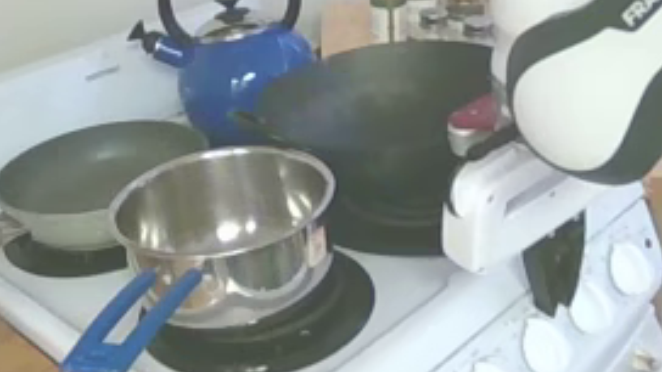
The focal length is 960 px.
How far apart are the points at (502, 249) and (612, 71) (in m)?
0.226
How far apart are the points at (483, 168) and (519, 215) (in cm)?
4.9
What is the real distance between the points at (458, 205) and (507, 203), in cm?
3.7
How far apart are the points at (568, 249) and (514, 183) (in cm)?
11.7
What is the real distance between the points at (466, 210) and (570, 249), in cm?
13.5
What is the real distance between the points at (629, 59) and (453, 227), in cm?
22.9
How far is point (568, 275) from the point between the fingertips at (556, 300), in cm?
3.3
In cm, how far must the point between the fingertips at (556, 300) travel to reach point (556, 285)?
3.4
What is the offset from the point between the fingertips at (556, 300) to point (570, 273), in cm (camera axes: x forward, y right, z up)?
-2.1, 0.6, 2.6
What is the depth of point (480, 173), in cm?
64.3
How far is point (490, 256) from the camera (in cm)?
66.1
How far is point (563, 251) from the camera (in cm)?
72.8
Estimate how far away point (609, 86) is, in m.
0.481
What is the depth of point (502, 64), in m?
0.647
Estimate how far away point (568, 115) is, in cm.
49.8
